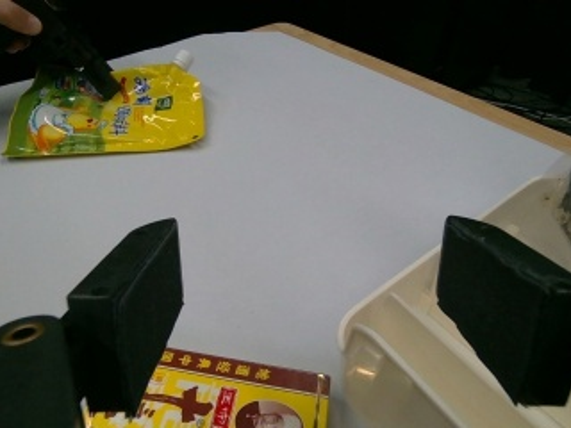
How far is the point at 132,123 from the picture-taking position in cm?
41.7

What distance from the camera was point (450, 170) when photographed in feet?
1.227

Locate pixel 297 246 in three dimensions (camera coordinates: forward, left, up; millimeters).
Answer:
(302, -9, -26)

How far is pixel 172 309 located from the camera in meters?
0.088

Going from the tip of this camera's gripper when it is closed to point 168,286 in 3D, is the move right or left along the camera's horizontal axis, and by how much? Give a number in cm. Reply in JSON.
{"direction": "left", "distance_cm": 3.2}

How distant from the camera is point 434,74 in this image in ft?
5.383

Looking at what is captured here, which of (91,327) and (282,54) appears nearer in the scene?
(91,327)

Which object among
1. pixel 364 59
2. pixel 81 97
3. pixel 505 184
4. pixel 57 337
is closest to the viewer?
pixel 57 337

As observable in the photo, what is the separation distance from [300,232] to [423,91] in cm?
32.1

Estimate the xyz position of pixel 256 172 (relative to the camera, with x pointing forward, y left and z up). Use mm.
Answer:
(370, 28, 40)

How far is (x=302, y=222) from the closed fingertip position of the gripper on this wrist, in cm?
21.0

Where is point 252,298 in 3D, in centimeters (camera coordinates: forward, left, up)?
(26.7, 2.3, -5.8)

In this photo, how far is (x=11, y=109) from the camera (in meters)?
0.457

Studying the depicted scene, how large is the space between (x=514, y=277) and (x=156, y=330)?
0.071 m

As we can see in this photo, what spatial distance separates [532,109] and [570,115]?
153 mm

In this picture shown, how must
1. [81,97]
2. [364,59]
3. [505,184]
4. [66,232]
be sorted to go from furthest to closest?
[364,59]
[81,97]
[505,184]
[66,232]

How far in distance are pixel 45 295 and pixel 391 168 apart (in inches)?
12.14

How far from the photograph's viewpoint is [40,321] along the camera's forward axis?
6.3 cm

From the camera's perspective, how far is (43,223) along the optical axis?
31.9 cm

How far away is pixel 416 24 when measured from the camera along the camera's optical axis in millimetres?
1495

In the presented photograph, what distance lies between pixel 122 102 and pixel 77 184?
0.136 metres

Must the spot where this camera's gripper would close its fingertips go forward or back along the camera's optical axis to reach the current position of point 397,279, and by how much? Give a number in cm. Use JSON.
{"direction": "forward", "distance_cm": 10.1}

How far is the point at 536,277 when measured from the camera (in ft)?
0.226

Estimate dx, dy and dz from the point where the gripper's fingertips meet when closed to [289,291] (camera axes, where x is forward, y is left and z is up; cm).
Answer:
(15.9, 0.3, -4.8)

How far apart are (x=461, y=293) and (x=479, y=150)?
35.4 cm

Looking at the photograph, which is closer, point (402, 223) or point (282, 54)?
point (402, 223)

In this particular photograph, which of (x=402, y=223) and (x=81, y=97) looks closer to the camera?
(x=402, y=223)
